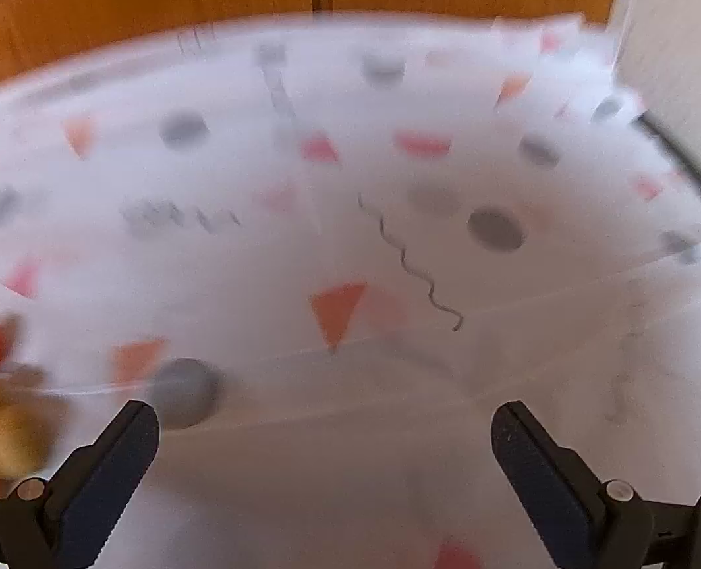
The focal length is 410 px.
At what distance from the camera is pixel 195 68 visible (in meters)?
0.293

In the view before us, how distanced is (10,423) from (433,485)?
0.151 meters

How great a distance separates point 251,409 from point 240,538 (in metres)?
0.046

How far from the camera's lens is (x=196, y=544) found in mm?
103

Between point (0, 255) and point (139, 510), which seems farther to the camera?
point (0, 255)

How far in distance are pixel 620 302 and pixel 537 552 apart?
12.8cm

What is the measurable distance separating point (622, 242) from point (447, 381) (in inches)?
5.90

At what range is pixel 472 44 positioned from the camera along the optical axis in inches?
12.89

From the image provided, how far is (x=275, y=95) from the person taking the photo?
253 millimetres

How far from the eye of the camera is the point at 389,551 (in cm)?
10.6

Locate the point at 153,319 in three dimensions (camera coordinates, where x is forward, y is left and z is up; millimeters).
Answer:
(157, 83, -15)

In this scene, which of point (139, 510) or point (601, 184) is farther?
point (601, 184)

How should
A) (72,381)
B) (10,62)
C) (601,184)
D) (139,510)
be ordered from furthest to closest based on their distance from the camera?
1. (10,62)
2. (601,184)
3. (72,381)
4. (139,510)

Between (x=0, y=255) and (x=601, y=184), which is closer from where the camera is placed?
(x=0, y=255)

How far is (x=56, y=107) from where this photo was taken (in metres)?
0.269

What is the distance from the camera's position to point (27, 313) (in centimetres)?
15.4

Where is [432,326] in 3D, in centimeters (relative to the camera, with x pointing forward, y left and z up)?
(16.1, -3.3, -1.7)

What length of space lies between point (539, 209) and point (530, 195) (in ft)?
0.041

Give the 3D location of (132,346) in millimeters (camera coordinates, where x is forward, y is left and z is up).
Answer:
(148, 89, -26)

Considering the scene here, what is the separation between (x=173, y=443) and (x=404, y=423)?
8.1cm

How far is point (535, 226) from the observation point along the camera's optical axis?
0.204 m

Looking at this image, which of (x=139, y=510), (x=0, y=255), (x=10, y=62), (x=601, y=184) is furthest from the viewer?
(x=10, y=62)

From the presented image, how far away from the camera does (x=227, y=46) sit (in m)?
0.309
